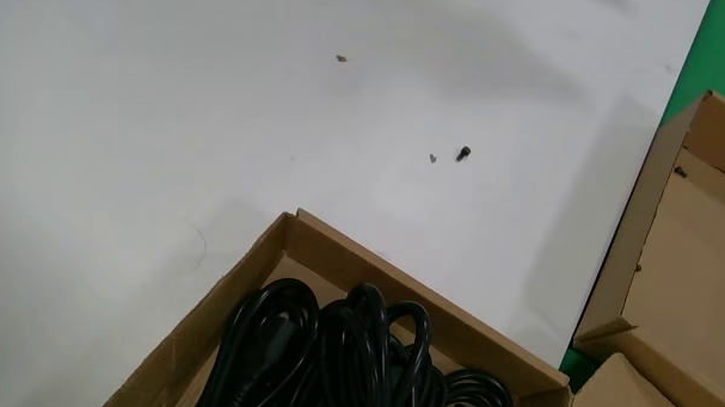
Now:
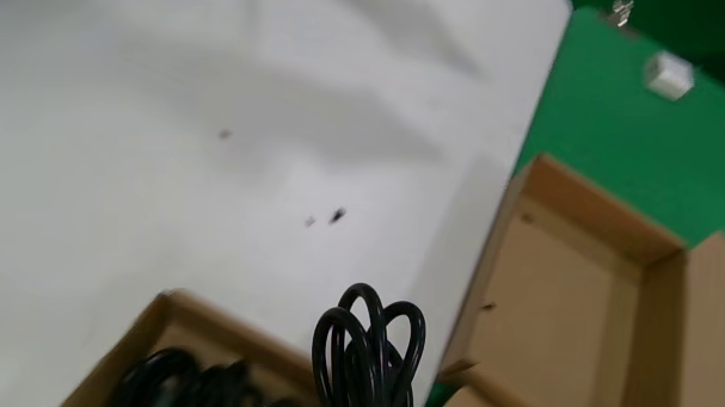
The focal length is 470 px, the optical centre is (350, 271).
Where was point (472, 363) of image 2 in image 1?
[628, 326]
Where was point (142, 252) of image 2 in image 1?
[256, 179]
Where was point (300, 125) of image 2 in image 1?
[423, 56]
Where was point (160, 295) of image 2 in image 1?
[284, 214]
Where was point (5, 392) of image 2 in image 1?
[118, 311]
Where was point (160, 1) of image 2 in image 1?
out of view
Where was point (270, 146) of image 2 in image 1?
[391, 75]
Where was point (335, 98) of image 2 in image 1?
[460, 28]
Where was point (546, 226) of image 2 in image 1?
[703, 182]
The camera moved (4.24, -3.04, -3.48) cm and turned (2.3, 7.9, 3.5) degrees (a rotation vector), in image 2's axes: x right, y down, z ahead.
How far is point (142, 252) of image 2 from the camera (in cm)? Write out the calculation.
Same point in image 1: (256, 179)
Lens distortion: small
Without the rotation = (256, 179) rotated by (-2.3, -7.9, -3.5) degrees = (182, 203)
Disparity in y = 203 − 252 = -49 px
Pixels from centre = 203 − 271 = -68 px
Depth = (focal length × move down − pixels from centre × move ahead) ÷ disparity = (470 × (-3.04) − (-68) × (-3.48)) ÷ (-49) = (-1428.8 − 236.64) ÷ (-49) = -1665.44 ÷ (-49) = 34.0 cm
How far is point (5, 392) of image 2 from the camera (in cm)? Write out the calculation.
Same point in image 1: (118, 311)
Lens distortion: small
Without the rotation = (118, 311) rotated by (-2.3, -7.9, -3.5) degrees = (33, 352)
Disparity in y = 352 − 392 = -40 px
Pixels from centre = 352 − 271 = 81 px
Depth = (focal length × move down − pixels from centre × move ahead) ÷ disparity = (470 × (-3.04) − 81 × (-3.48)) ÷ (-40) = (-1428.8 − (-281.88)) ÷ (-40) = -1146.92 ÷ (-40) = 28.7 cm
